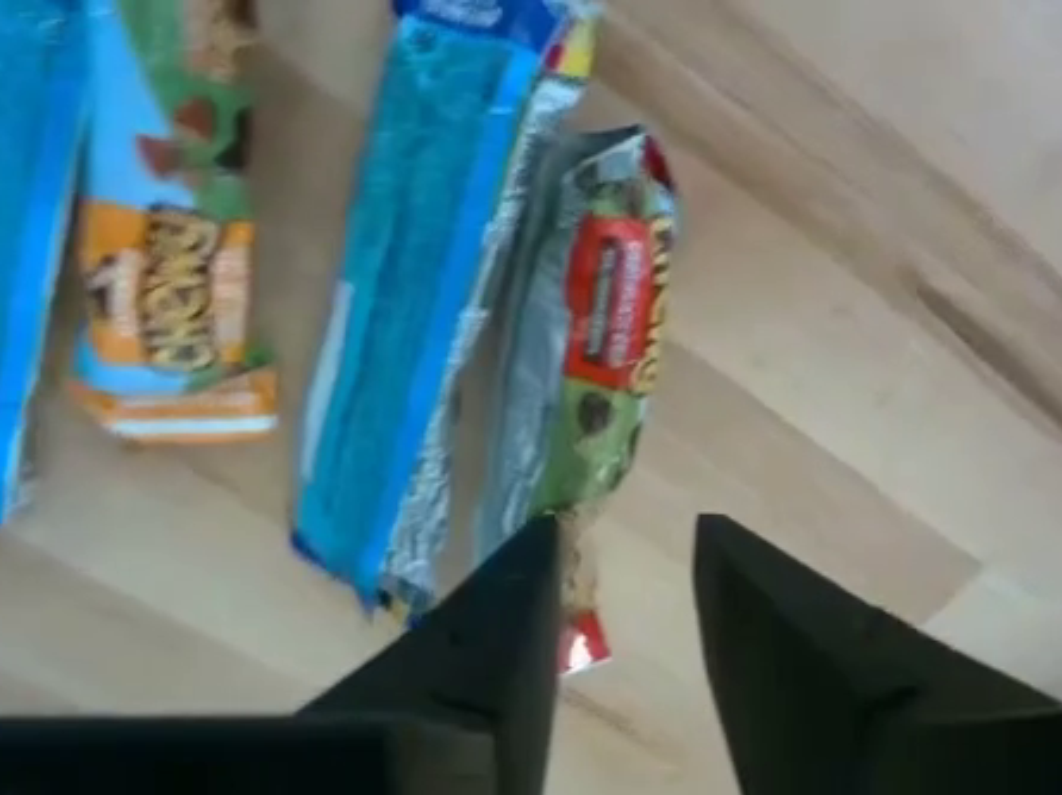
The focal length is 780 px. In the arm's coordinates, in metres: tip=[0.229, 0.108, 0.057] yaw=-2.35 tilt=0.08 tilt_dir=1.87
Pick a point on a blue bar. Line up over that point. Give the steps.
Blue bar: pixel (420, 286)
Spot straight below the gripper: (633, 438)
Error right in the image ≈ -0.039 m
Error up in the image ≈ 0.026 m
Image right, in the arm's axes = (cos(yaw), sin(yaw)) = (cos(-2.35), sin(-2.35)) = (-0.703, -0.711)
Image up, in the arm's axes = (-sin(yaw), cos(yaw)) = (0.711, -0.703)
Move = error right · image right + error up · image up = -0.039 · (-0.703, -0.711) + 0.026 · (0.711, -0.703) = (0.046, 0.009) m
Goal = tip + move = (0.229, 0.108) + (0.046, 0.009) = (0.275, 0.117) m
Distance to move = √(0.046² + 0.009²) = 0.047 m
Already lined up (within 0.02 m)? 0.047 ≥ 0.02, so no
